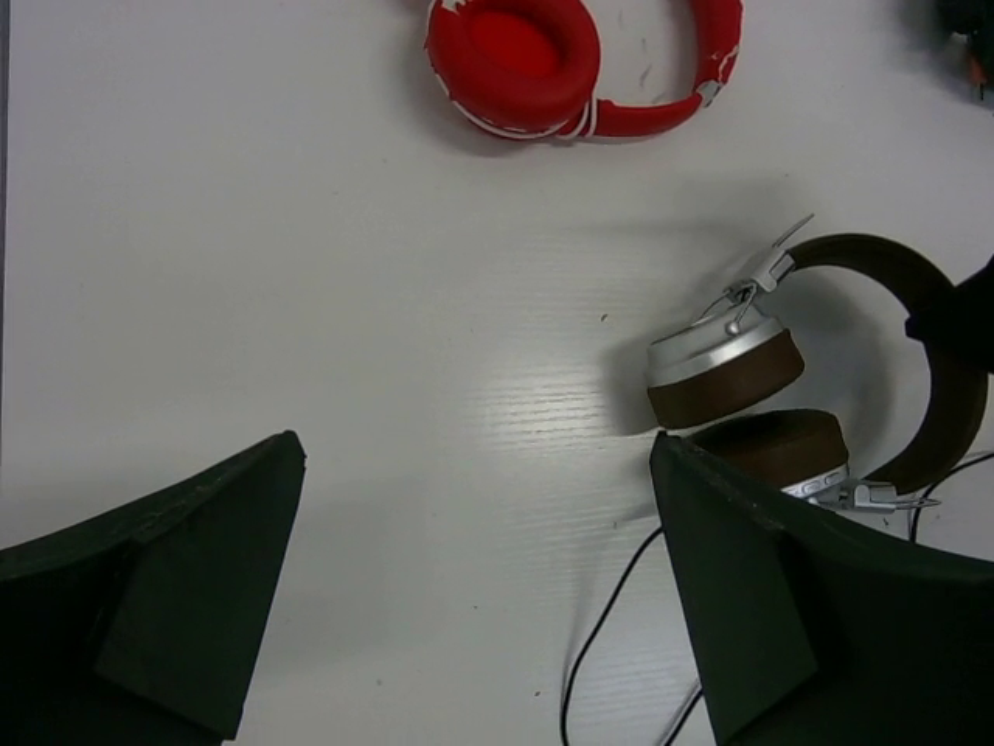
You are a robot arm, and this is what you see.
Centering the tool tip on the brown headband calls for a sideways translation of 10.4 inches right.
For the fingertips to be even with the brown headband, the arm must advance 4.8 inches.
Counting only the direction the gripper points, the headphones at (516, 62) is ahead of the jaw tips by 9.8 inches.
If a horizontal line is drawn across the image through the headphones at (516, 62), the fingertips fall below it.
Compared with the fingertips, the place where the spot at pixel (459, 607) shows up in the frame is lower.
